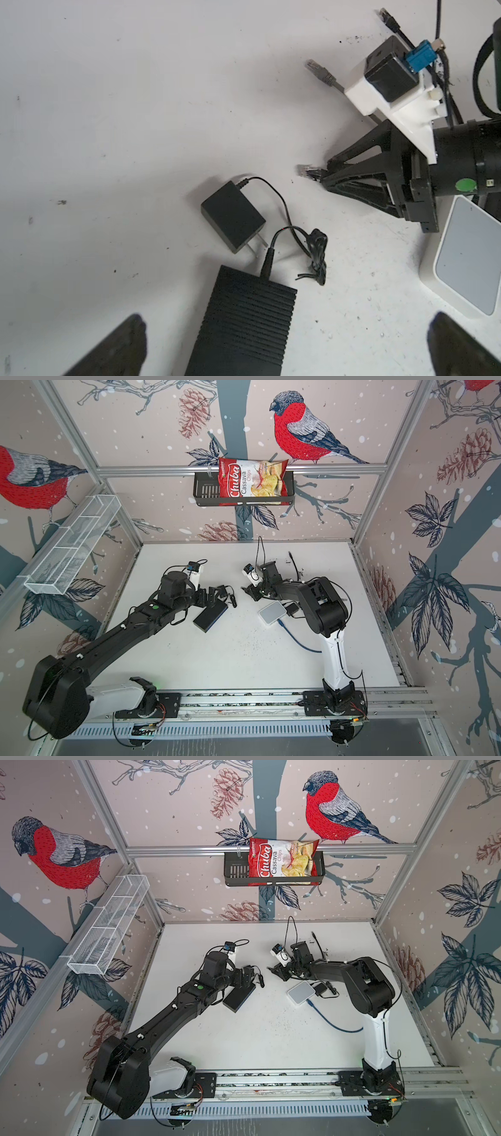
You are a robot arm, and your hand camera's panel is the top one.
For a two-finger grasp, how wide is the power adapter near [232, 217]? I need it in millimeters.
50 mm

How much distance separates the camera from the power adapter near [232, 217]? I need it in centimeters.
25.1 cm

